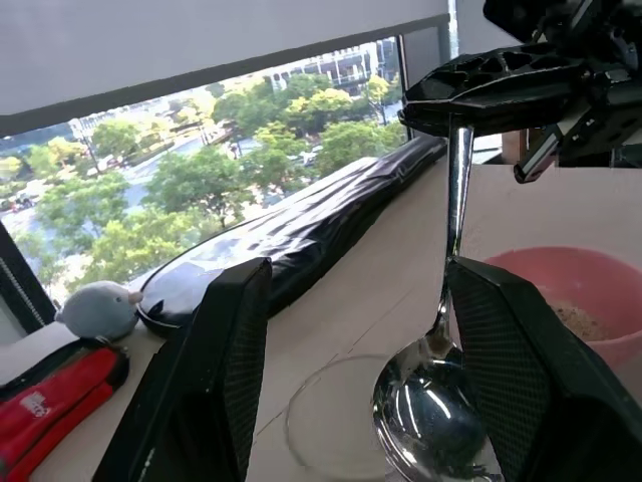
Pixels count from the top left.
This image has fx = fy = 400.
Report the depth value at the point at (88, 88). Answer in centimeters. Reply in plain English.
The point at (88, 88) lies at roughly 53cm from the camera.
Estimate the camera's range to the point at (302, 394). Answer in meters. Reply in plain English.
Relative to the camera, the point at (302, 394) sits at a depth of 0.30m.
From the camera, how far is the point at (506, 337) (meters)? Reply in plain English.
Looking through the camera, the point at (506, 337) is about 0.07m away.
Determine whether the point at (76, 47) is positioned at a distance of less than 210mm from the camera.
no
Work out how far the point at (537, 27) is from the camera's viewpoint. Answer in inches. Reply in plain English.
In camera coordinates, the point at (537, 27) has a depth of 7in.
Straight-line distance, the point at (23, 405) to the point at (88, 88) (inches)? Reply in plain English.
The real-world distance between the point at (23, 405) and the point at (88, 88) is approximately 16in.
